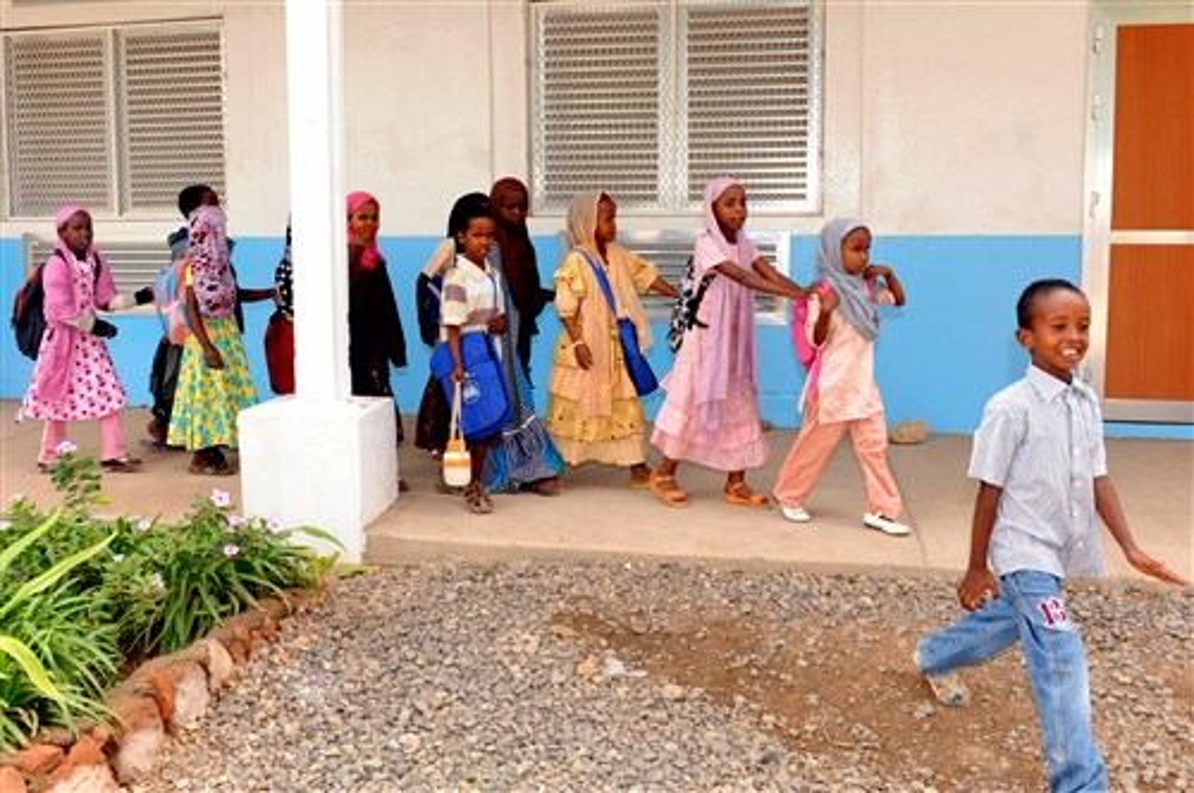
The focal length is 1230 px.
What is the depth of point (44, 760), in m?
2.980
